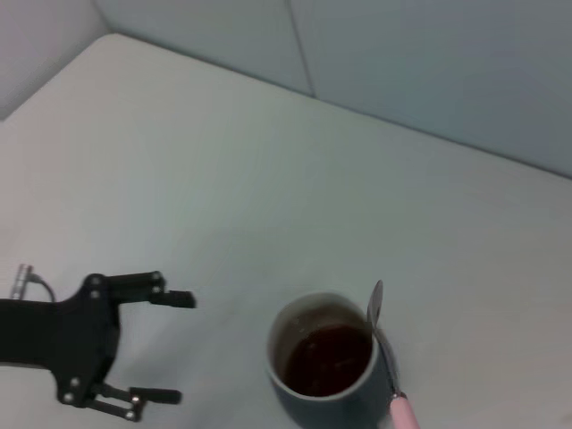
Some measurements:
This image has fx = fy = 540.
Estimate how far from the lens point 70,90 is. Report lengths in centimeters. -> In camera coordinates, point 70,90 has a depth of 76.0 cm.
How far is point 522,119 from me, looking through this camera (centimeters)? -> The depth of point 522,119 is 47.2 cm.
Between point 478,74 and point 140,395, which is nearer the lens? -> Looking at point 140,395 and point 478,74, what sits nearer the lens is point 140,395.
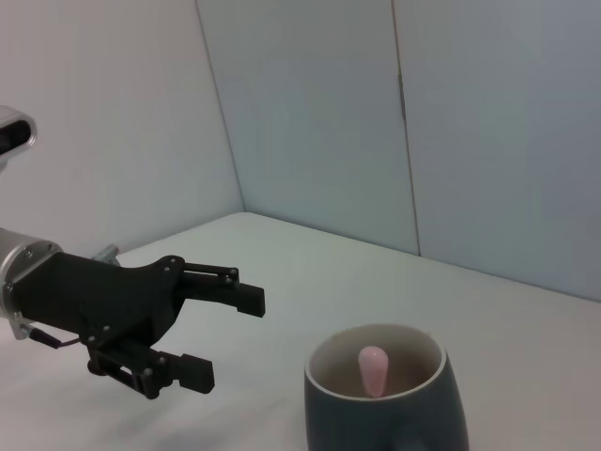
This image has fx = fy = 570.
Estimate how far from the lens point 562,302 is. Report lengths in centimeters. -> In camera coordinates, point 562,302 has a depth of 52.2 cm.
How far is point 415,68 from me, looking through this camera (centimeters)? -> The depth of point 415,68 is 57.5 cm.
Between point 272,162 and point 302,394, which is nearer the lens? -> Looking at point 302,394 and point 272,162, what sits nearer the lens is point 302,394.
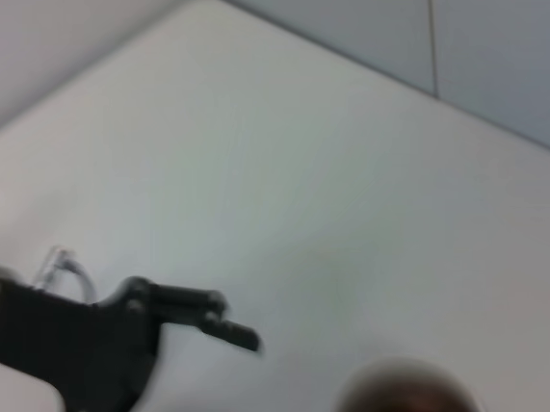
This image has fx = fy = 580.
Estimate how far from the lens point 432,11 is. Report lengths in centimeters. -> In camera coordinates, point 432,11 has a depth of 47.3 cm.
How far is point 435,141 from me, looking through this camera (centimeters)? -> The depth of point 435,141 is 48.5 cm.
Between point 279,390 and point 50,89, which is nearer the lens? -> Looking at point 50,89 and point 279,390, what sits nearer the lens is point 279,390.
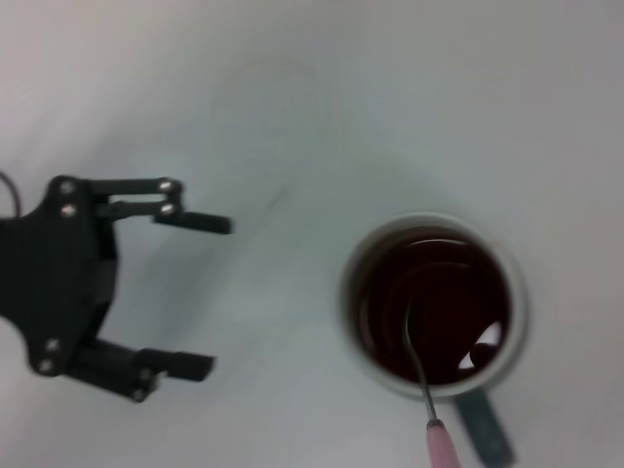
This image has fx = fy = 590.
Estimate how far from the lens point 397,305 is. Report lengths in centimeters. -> In camera coordinates, point 397,305 has a depth of 33.2 cm.
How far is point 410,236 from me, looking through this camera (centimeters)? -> The depth of point 410,236 is 33.3 cm.
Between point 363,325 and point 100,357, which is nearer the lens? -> Looking at point 100,357 and point 363,325, what sits nearer the lens is point 100,357.
